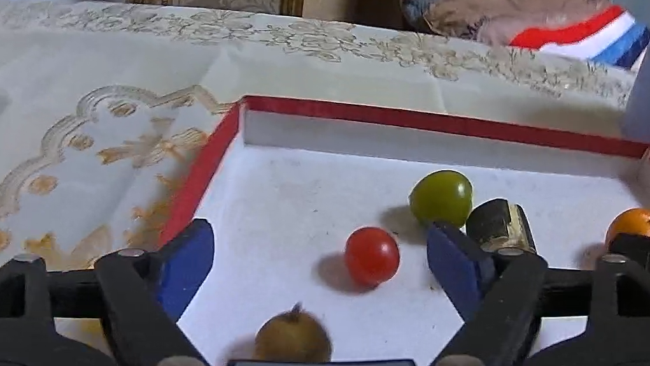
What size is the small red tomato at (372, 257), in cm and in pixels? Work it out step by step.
True size ≈ 2.7 cm
Opposite edges: (358, 229), (384, 281)
Apparent size = √((384 - 358)² + (281 - 229)²) = 58 px
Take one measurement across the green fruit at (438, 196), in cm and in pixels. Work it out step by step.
True size ≈ 3.4 cm
Opposite edges: (410, 194), (472, 200)
Apparent size = √((472 - 410)² + (200 - 194)²) = 62 px
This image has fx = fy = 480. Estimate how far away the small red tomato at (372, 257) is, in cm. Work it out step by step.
Depth = focal length × true size / apparent size = 480 × 2.7 / 58 = 22.3 cm
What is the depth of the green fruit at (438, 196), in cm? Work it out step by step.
Depth = focal length × true size / apparent size = 480 × 3.4 / 62 = 26.3 cm
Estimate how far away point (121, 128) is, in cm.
31.8
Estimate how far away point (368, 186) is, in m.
0.288
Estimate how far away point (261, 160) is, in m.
0.299
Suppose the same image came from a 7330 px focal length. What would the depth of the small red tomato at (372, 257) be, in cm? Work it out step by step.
Depth = focal length × true size / apparent size = 7330 × 2.7 / 58 = 341.2 cm
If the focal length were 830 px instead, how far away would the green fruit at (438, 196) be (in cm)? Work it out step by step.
Depth = focal length × true size / apparent size = 830 × 3.4 / 62 = 45.5 cm
